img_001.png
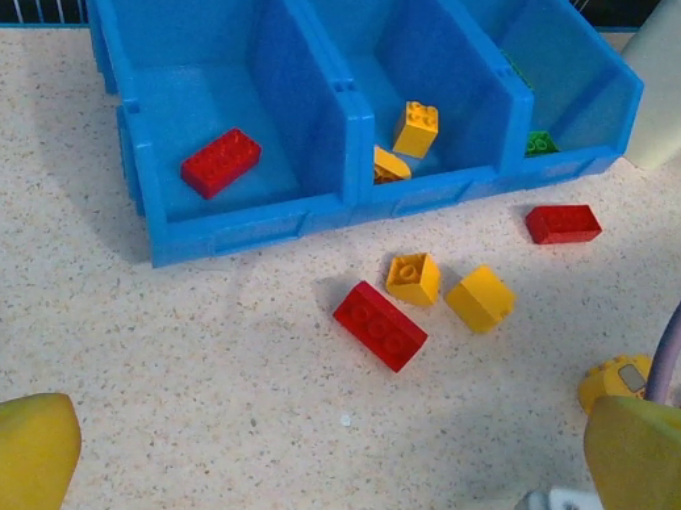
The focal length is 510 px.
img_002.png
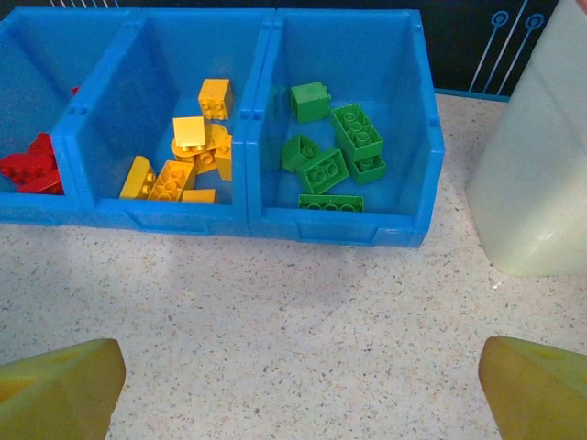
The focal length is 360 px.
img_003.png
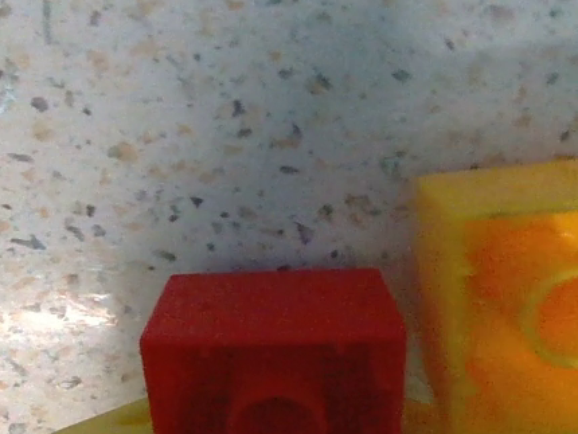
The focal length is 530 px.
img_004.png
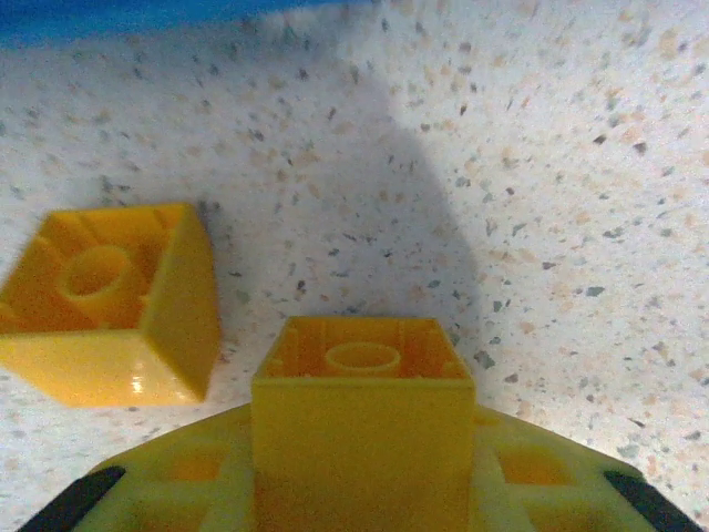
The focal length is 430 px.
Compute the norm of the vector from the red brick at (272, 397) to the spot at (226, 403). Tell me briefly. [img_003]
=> Around 6 millimetres.
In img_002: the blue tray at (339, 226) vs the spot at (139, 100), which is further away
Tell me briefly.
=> It's the spot at (139, 100).
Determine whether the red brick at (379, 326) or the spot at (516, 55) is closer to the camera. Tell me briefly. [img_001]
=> It looks like the red brick at (379, 326) is nearer.
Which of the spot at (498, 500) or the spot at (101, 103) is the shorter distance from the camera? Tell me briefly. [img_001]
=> Going with the spot at (498, 500).
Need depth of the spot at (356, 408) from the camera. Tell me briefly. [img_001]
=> Roughly 365 millimetres from the viewpoint.
